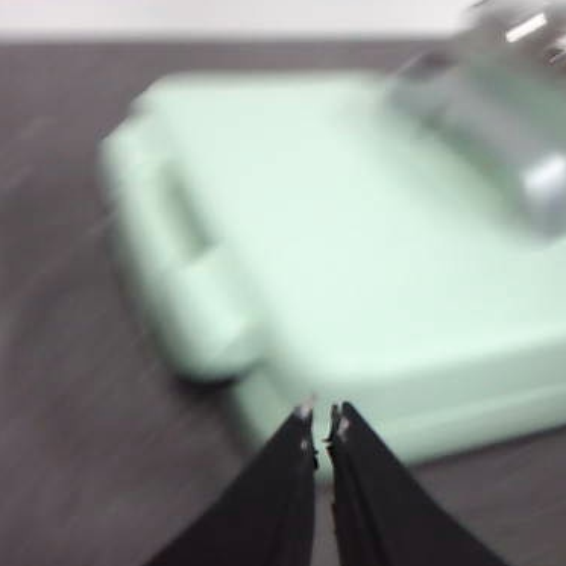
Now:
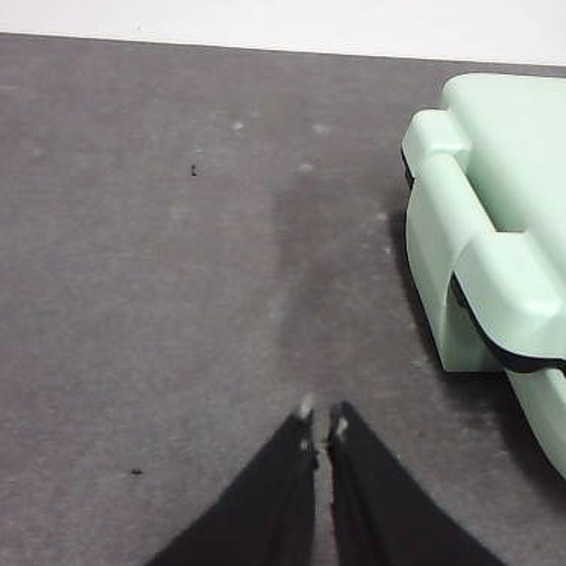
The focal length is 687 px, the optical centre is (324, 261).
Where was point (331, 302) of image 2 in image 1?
[56, 327]
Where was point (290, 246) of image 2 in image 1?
[7, 273]
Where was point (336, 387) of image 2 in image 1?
[69, 410]
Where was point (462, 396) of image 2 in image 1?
[188, 398]
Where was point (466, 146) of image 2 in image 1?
[167, 161]
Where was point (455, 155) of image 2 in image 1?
[154, 174]
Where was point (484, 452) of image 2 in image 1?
[210, 446]
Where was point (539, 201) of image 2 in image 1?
[225, 221]
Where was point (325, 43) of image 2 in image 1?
[28, 29]
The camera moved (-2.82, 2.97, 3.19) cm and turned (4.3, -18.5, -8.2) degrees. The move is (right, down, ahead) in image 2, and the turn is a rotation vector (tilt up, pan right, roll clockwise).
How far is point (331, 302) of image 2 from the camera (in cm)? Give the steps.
Same point in image 1: (56, 327)
Lens distortion: small
With the camera's turn undone = (56, 327) rotated by (-4.3, 18.5, 8.2) degrees = (279, 352)
Parallax in x = 279 - 331 = -52 px
Pixels from centre = 279 - 324 = -45 px
Depth = (focal length * move right - pixels from centre * move ahead) / parallax = (687 * (-2.82) - (-45) * 3.19) / (-52) = (-1937.34 - (-143.55)) / (-52) = -1793.79 / (-52) = 34.5 cm
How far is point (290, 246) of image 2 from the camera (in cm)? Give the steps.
Same point in image 1: (7, 273)
Lens distortion: small
With the camera's turn undone = (7, 273) rotated by (-4.3, 18.5, 8.2) degrees = (245, 295)
Parallax in y = 295 - 246 = 49 px
Pixels from centre = 295 - 261 = 34 px
Depth = (focal length * move down - pixels from centre * move ahead) / parallax = (687 * 2.97 - 34 * 3.19) / 49 = (2040.39 - 108.46) / 49 = 1931.93 / 49 = 39.4 cm
